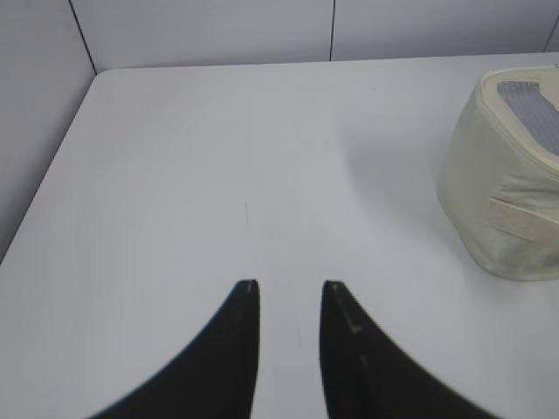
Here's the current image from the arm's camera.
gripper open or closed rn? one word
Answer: Open
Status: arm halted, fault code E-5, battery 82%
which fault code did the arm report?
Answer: Fault code E-5
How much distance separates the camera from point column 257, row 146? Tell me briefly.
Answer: It's 576 millimetres away.
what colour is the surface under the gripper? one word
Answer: White
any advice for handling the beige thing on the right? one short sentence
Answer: Move right to get all of it in view before trying a gentle grasp.
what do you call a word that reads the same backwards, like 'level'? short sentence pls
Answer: It's called a palindrome.
